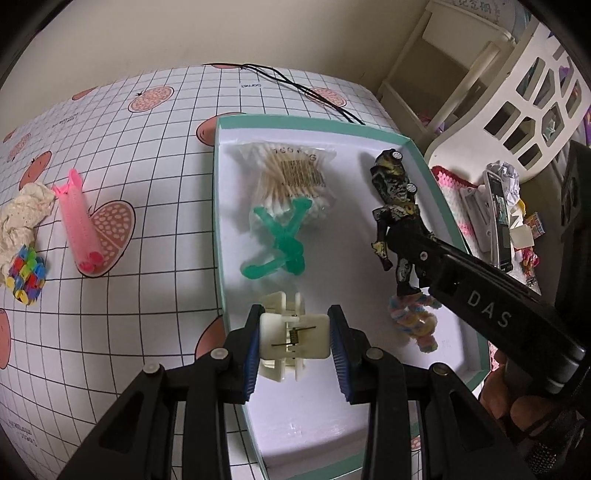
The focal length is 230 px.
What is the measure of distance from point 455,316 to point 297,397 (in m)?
0.177

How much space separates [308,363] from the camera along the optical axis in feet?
0.462

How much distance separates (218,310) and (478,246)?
1.162ft

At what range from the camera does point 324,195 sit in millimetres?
157

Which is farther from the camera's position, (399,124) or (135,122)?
(399,124)

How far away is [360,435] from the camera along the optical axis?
0.413ft

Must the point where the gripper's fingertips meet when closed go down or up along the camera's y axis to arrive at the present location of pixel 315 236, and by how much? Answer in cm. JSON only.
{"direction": "up", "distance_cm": 4.8}

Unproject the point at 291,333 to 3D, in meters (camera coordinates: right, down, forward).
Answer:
(-0.002, 0.038, 0.103)

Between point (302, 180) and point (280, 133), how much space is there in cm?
8.1

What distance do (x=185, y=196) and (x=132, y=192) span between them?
0.171ft

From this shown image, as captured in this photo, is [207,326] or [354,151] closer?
[207,326]

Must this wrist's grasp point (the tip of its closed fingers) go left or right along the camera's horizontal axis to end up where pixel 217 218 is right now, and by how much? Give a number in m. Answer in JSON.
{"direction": "left", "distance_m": 0.048}

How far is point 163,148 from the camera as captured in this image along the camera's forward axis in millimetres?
178

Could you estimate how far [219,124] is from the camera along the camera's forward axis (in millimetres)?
167

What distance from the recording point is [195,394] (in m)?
0.055

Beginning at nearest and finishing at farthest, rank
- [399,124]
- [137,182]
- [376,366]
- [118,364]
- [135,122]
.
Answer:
[376,366]
[118,364]
[137,182]
[135,122]
[399,124]

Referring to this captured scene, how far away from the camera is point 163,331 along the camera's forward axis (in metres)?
0.126

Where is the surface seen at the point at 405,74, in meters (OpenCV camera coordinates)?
(0.253, -0.409, 0.347)

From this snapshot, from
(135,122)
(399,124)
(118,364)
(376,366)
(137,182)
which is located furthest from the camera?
(399,124)

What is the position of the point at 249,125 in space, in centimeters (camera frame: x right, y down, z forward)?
(-4.2, -11.9, 18.5)

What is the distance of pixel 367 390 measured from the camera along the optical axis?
0.063m

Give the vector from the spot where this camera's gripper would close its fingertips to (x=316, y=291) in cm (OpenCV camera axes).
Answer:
(1.6, -0.8, 3.0)

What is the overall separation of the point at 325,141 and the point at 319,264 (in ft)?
0.451

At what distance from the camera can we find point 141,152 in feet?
0.560

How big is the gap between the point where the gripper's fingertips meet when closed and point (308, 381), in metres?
0.052

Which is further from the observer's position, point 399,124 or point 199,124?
point 399,124

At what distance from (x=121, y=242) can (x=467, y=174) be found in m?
0.485
